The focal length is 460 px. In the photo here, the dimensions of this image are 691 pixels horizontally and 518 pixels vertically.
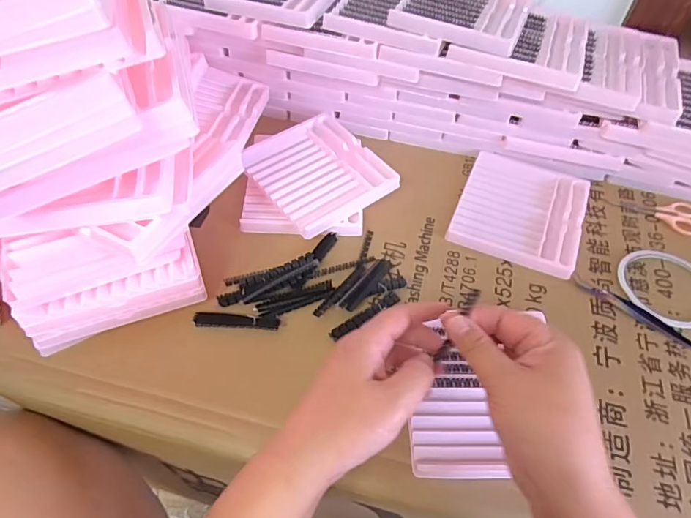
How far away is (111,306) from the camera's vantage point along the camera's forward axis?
1.275ft

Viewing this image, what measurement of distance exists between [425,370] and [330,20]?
15.72 inches

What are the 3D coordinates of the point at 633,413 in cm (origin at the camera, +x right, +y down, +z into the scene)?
(24.4, 13.1, 38.9)

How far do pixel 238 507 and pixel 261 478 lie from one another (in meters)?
0.020

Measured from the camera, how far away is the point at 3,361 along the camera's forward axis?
40.0 centimetres

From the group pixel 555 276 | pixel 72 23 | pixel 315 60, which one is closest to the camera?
pixel 72 23

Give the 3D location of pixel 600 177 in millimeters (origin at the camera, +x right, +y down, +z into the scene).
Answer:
(313, -100, 563)

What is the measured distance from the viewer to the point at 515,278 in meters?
0.477

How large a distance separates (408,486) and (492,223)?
11.36 inches

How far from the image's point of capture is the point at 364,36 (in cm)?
49.7

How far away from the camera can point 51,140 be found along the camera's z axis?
0.257m

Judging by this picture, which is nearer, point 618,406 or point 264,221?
point 618,406

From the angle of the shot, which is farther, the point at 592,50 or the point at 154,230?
the point at 592,50

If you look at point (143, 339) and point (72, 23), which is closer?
point (72, 23)

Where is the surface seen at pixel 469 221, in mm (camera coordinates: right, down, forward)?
(139, -42, 514)

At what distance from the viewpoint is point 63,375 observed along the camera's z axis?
0.402 m

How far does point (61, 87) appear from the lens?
0.834 feet

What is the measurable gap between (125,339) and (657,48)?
65.9 centimetres

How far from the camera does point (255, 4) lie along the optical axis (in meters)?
0.510

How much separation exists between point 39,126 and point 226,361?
0.779 feet

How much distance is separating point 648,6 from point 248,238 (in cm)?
53.6

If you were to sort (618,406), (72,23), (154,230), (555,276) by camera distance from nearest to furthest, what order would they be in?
(72,23)
(154,230)
(618,406)
(555,276)

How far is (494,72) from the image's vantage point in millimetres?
477
